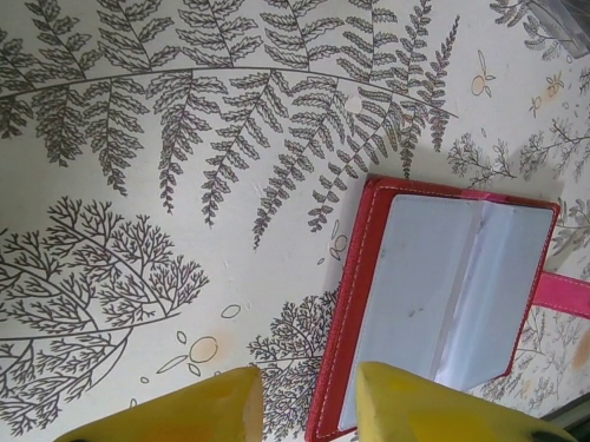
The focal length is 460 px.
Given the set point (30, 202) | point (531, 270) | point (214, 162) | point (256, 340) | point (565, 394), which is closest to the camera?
point (30, 202)

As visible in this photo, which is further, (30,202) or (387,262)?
(387,262)

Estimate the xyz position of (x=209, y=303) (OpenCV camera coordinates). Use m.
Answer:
(-0.025, 0.024, 0.135)

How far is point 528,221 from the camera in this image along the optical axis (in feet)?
0.726

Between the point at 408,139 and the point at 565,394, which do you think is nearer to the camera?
the point at 408,139

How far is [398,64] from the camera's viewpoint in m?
0.153

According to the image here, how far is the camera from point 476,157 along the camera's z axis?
0.197 metres

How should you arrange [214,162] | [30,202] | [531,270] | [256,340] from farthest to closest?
1. [531,270]
2. [256,340]
3. [214,162]
4. [30,202]

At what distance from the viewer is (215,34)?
4.47 inches

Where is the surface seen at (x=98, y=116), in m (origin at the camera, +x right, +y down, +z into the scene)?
(-0.044, -0.023, 0.103)

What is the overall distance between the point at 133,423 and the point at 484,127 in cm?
17.8

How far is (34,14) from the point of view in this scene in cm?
9.1

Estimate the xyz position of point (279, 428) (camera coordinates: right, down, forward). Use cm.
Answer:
(-0.6, 7.7, 17.0)

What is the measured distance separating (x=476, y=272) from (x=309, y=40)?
0.131 metres

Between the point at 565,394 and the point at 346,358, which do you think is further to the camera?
the point at 565,394

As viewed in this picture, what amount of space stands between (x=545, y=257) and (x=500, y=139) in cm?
9.0

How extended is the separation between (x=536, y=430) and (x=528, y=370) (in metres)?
0.281

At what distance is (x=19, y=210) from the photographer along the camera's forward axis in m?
0.099

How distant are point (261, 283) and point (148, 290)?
0.119 feet

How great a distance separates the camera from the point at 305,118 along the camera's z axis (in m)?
0.137

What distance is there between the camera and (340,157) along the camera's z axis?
0.491 feet

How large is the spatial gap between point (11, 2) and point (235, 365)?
0.113 meters

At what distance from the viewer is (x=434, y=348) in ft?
0.676
